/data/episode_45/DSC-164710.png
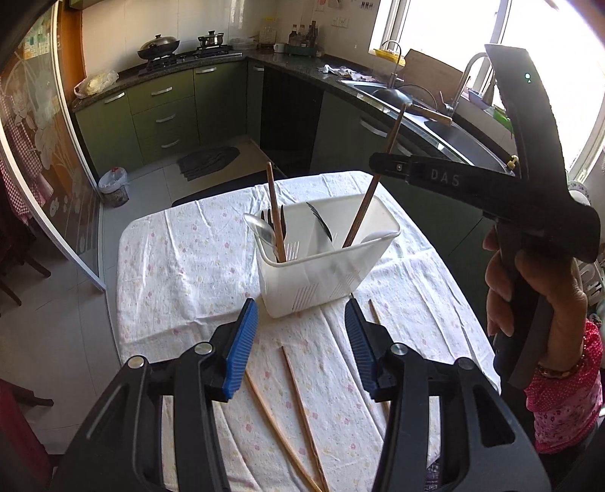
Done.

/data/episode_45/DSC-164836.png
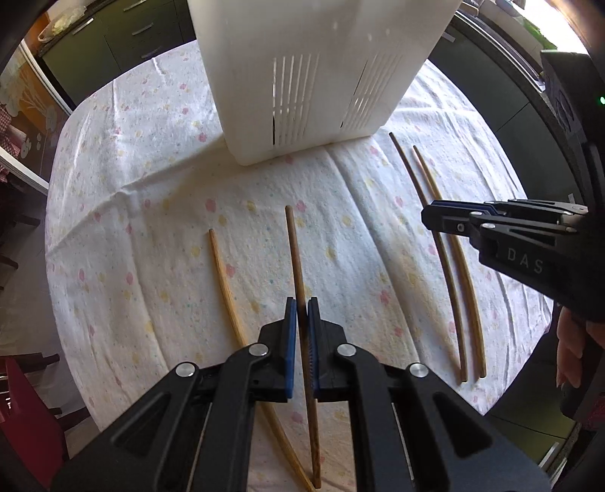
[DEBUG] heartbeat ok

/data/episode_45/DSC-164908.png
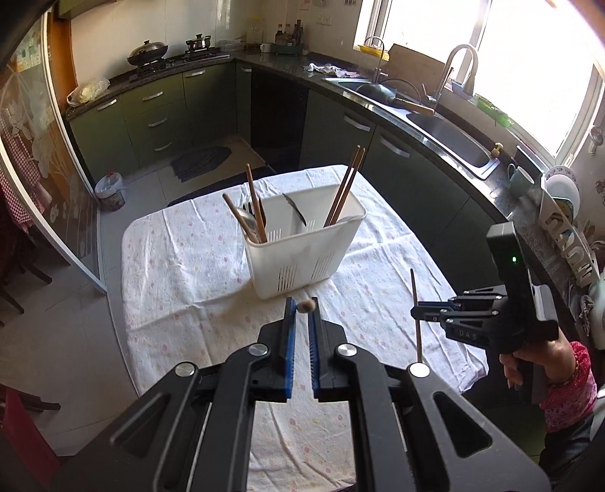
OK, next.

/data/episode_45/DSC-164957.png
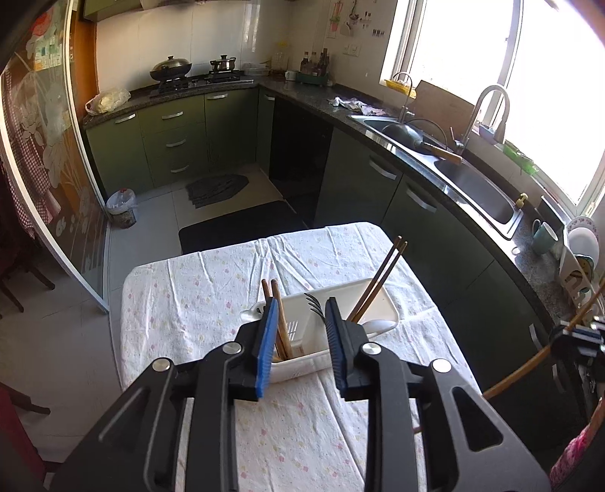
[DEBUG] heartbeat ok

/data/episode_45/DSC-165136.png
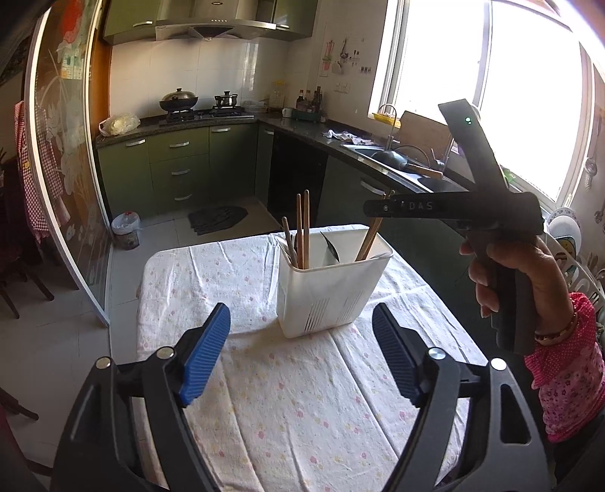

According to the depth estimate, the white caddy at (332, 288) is 29 cm from the camera.
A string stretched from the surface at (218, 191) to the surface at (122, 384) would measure 199 cm.
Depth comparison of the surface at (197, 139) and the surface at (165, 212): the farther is the surface at (165, 212).
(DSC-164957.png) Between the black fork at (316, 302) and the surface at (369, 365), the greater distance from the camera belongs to the black fork at (316, 302).
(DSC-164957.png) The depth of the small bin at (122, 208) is 125 cm.
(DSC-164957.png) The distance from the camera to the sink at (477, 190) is 79 cm.
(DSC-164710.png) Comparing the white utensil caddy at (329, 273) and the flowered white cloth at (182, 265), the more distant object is the flowered white cloth.
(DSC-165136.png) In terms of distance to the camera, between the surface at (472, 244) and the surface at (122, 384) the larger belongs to the surface at (472, 244).
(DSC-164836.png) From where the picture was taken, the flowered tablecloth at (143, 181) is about 16 cm away.
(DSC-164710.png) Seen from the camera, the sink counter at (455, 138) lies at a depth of 81 cm.
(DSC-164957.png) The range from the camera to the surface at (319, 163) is 112 cm.
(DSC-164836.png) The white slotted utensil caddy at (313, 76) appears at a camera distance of 10 cm.
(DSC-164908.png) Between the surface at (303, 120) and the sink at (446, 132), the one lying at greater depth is the surface at (303, 120).
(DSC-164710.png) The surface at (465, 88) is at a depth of 72 cm.
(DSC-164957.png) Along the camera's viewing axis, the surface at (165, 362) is 7 cm out.
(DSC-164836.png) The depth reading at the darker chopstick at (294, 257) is 16 cm.
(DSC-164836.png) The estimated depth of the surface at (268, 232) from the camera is 16 cm.
